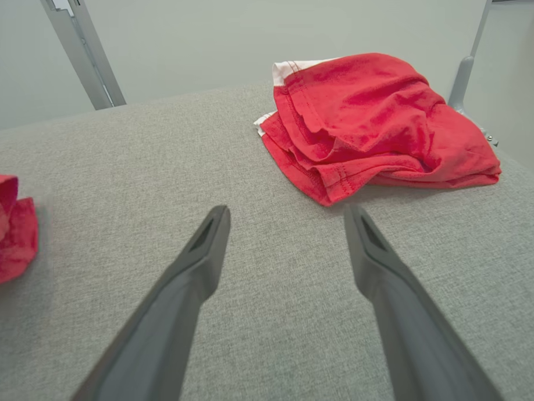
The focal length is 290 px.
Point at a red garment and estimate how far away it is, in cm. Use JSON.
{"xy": [362, 129], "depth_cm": 21.3}
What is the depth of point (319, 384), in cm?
14.1
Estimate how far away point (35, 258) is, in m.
0.193
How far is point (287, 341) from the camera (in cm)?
15.4
